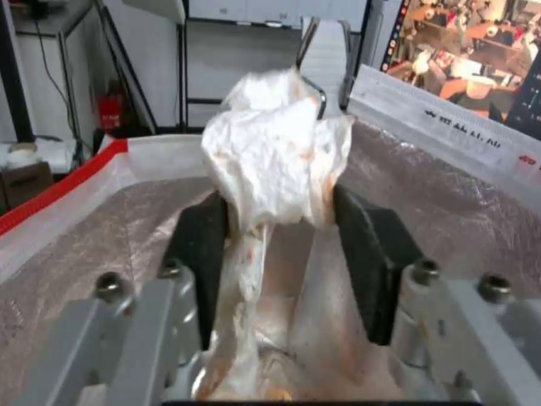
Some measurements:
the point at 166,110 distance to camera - 9 feet
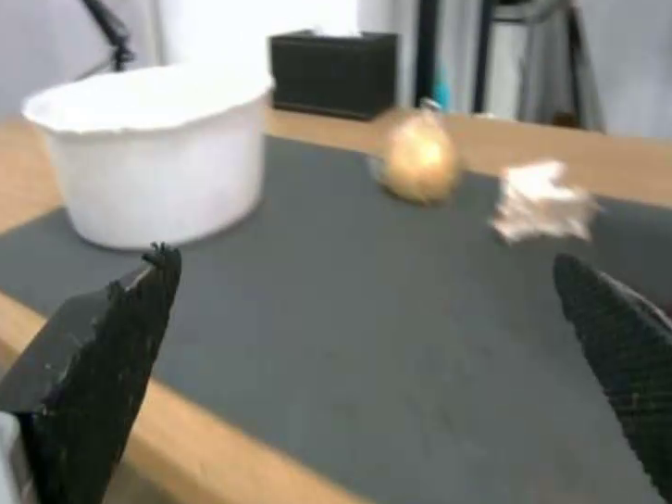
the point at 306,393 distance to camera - 1 foot
